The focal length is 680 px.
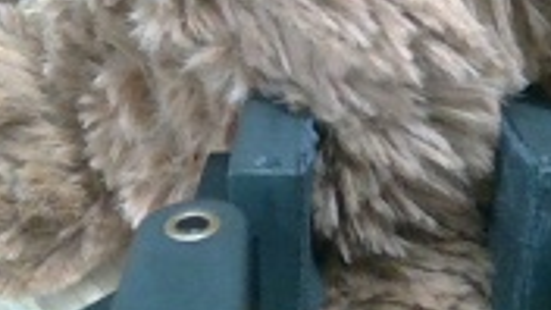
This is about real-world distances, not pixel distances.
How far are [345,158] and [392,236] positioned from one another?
1.2cm

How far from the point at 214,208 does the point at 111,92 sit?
0.114ft

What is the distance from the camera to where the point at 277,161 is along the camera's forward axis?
0.075 meters

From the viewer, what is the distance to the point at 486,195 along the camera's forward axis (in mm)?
86

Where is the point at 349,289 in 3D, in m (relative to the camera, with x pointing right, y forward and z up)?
(0.009, 0.088, -0.017)

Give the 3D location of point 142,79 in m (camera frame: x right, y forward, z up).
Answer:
(-0.018, 0.097, 0.011)

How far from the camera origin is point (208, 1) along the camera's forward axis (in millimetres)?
85

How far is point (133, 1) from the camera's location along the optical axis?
91 mm

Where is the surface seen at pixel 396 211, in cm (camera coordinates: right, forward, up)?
(1.5, 8.6, -0.7)

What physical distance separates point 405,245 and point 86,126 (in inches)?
2.03

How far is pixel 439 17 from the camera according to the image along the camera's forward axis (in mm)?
76

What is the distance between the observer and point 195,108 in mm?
92

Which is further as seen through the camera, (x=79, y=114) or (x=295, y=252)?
(x=79, y=114)

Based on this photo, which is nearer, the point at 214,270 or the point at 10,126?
the point at 214,270

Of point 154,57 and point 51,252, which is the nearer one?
point 154,57

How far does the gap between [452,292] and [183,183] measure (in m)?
0.040

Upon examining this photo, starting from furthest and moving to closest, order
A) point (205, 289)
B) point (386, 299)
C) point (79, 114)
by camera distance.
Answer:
point (79, 114), point (386, 299), point (205, 289)

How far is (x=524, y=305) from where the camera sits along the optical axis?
0.252 feet

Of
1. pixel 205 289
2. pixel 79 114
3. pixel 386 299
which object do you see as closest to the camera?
pixel 205 289

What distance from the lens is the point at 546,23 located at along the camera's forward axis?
0.082m

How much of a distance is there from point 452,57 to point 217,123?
32 millimetres

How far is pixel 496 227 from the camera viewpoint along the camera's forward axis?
0.276 feet
